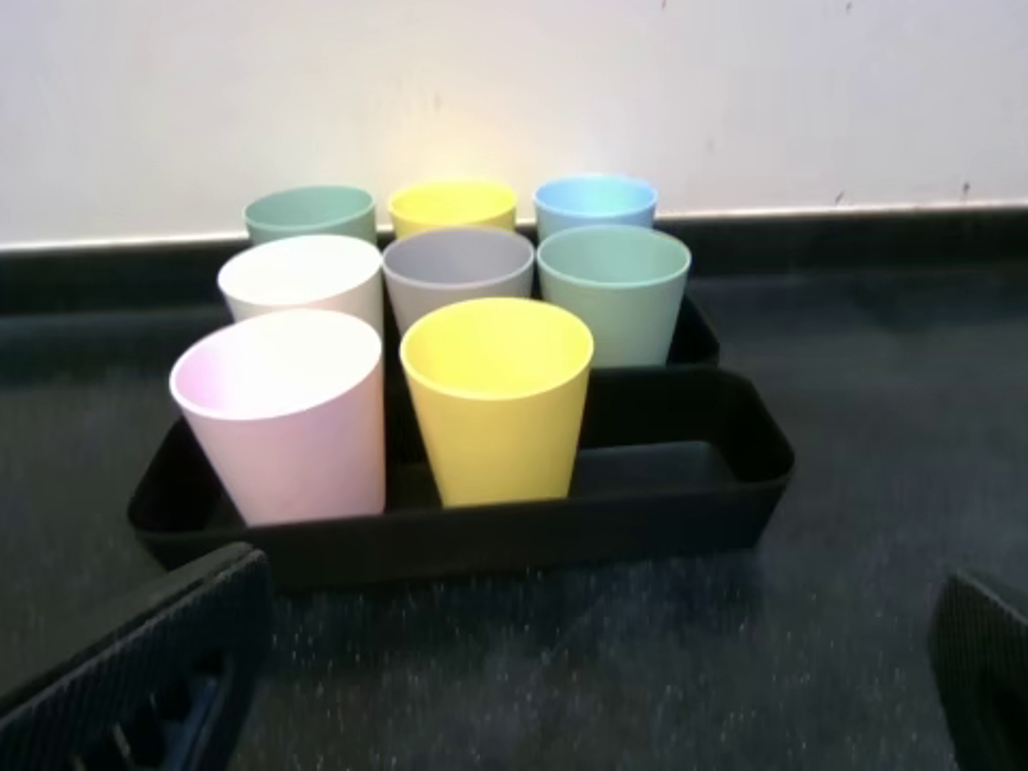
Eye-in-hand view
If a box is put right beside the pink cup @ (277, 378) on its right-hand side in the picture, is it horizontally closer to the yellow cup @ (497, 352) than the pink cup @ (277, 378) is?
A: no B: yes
B
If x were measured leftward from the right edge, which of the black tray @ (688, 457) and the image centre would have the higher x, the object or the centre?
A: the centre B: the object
A
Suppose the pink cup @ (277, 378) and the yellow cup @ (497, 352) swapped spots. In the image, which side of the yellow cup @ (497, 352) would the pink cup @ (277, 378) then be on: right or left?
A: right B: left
A
